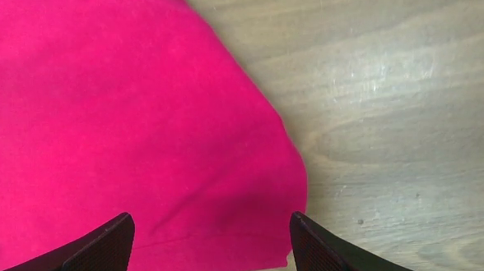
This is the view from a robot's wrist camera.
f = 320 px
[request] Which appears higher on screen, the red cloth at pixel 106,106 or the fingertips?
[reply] The red cloth at pixel 106,106.
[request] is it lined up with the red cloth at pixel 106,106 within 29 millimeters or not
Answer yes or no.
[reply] No.
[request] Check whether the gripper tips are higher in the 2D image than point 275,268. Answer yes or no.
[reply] Yes.
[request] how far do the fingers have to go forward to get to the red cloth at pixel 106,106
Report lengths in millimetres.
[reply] 88
